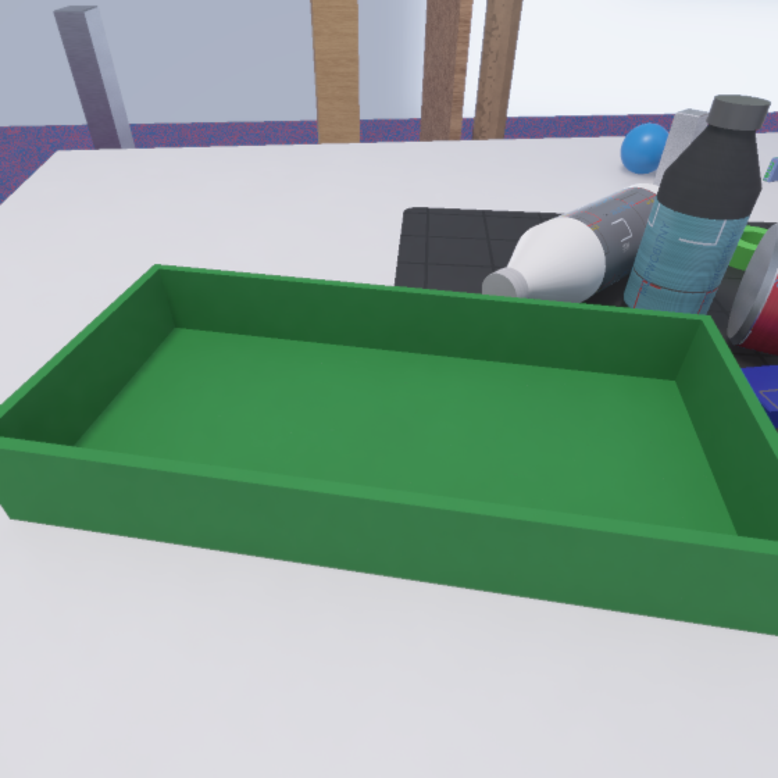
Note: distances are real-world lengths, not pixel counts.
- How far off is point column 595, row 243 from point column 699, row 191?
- 7.0 centimetres.
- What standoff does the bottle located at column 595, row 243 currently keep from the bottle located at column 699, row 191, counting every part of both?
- 0.7 centimetres.
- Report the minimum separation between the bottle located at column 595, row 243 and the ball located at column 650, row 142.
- 22.0 centimetres.
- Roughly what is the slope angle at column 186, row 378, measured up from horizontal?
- 0 degrees.
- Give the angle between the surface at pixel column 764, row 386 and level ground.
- 0 degrees.
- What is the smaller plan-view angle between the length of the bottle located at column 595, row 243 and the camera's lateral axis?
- 42 degrees.
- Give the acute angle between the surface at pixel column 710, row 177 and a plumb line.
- 28 degrees.
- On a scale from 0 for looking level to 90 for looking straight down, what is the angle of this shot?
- 39 degrees.
